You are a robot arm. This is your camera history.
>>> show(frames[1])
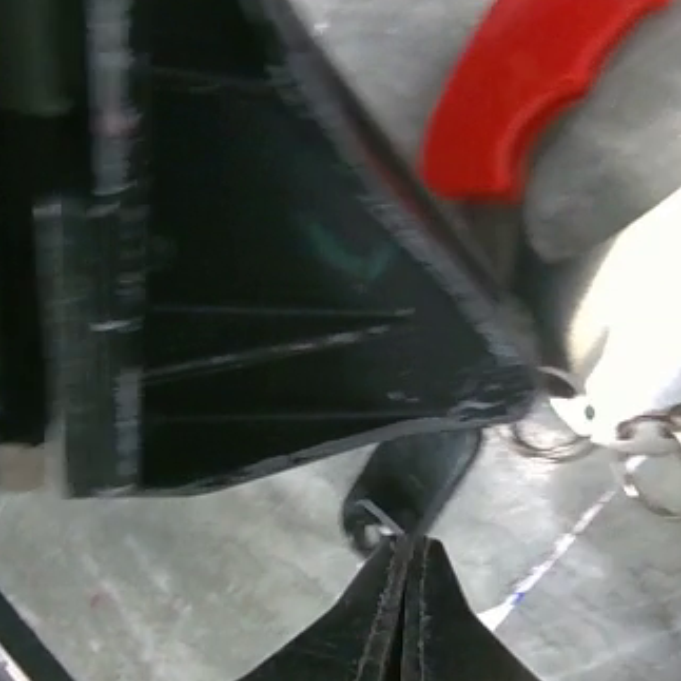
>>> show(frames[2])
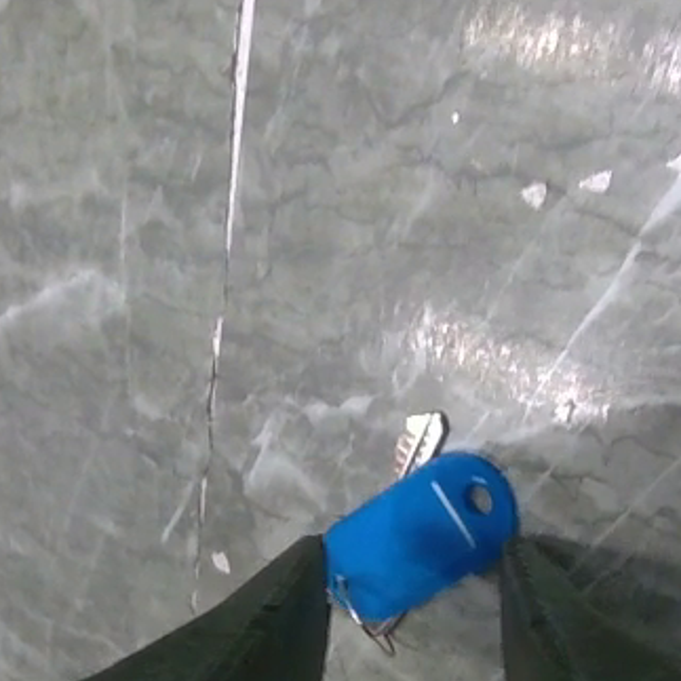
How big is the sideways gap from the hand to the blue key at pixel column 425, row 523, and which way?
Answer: right 0.1 inches
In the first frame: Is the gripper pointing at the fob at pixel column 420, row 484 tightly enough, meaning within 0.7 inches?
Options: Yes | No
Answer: No
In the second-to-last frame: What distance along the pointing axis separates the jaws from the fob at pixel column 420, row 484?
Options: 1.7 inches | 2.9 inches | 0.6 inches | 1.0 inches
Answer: 1.7 inches
